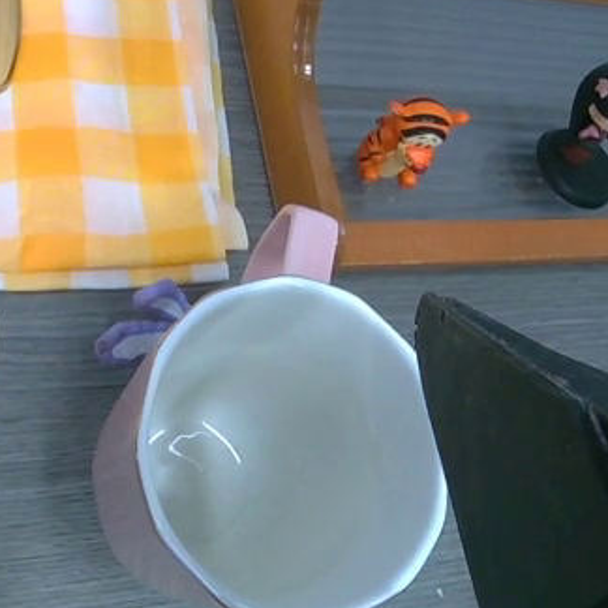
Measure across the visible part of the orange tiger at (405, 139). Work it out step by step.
Physical span ≈ 3.0 cm
Endpoints: (378, 118), (432, 161)
Span in the image = √((432 - 378)² + (161 - 118)²) = 69 px
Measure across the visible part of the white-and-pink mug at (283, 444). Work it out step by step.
Physical span ≈ 8.1 cm
Endpoints: (167, 334), (417, 572)
Span in the image = √((417 - 167)² + (572 - 334)²) = 345 px
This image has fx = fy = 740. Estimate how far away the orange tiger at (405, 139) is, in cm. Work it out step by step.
Distance from the camera = focal length × physical span / span in the image = 740 × 3.0 / 69 = 32.2 cm
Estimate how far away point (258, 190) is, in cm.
33.7
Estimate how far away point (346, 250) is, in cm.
30.8
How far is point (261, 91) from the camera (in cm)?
34.7
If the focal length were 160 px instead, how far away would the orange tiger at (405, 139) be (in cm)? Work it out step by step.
Distance from the camera = focal length × physical span / span in the image = 160 × 3.0 / 69 = 7.0 cm
